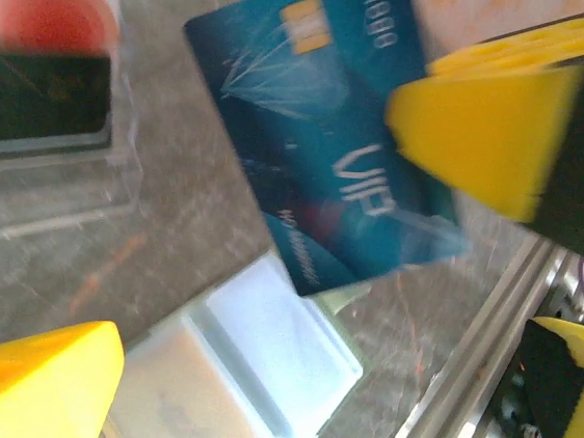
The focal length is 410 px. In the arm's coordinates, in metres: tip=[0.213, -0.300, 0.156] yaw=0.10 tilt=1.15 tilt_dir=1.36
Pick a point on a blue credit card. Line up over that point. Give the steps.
Blue credit card: pixel (318, 148)
Going straight down, the gripper lands at: (155, 406)
Gap right in the image ≈ -0.006 m, ignoring height (the point only appears right of the landing spot because of the viewpoint)
Gap up in the image ≈ 0.046 m
Image right, in the arm's axes = (cos(yaw), sin(yaw)) = (cos(0.10), sin(0.10)) = (0.995, 0.100)
Image up, in the arm's axes = (-sin(yaw), cos(yaw)) = (-0.100, 0.995)
Move = gap right × image right + gap up × image up = -0.006 × (0.995, 0.100) + 0.046 × (-0.100, 0.995) = (-0.011, 0.045) m
Goal = tip + move = (0.213, -0.300) + (-0.011, 0.045) = (0.202, -0.255) m
Length of the move = √((-0.011)² + 0.045²) = 0.046 m
Lined up already (within 0.02 m)? 0.046 ≥ 0.02, so no
